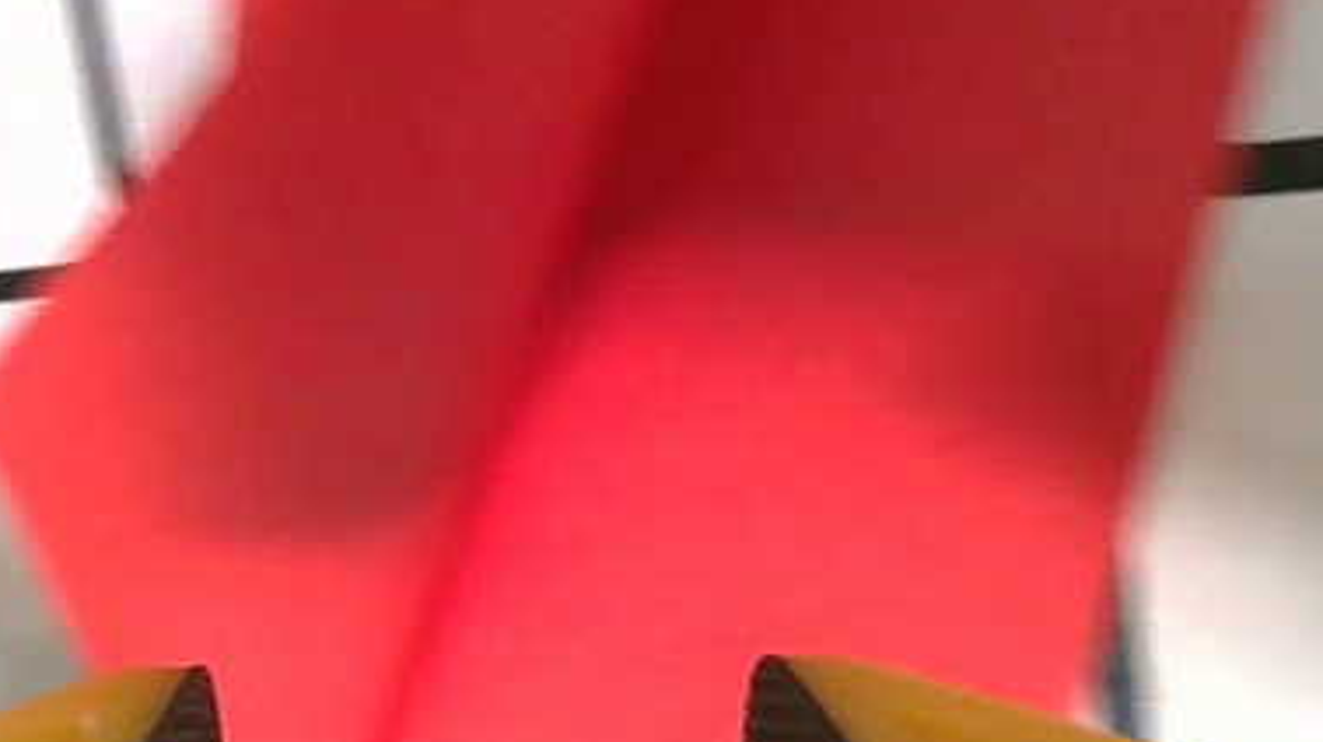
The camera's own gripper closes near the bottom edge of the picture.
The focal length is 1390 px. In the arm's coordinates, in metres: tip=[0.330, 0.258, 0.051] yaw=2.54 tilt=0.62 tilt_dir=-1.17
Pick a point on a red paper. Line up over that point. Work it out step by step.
Red paper: at (740, 246)
Going straight down, the gripper lands at: (712, 537)
Error right in the picture ~ 0.003 m
Error up in the picture ~ 0.028 m
Picture right, in the arm's axes = (cos(yaw), sin(yaw)) = (cos(2.54), sin(2.54)) = (-0.824, 0.566)
Picture up, in the arm's axes = (-sin(yaw), cos(yaw)) = (-0.566, -0.824)
Move = error right * picture right + error up * picture up = 0.003 * (-0.824, 0.566) + 0.028 * (-0.566, -0.824) = (-0.018, -0.021) m
Goal = tip + move = (0.330, 0.258) + (-0.018, -0.021) = (0.312, 0.237) m
Length of the move = sqrt((-0.018)**2 + (-0.021)**2) = 0.028 m
Lined up before the move (within 0.02 m)? 0.028 >= 0.02, so no
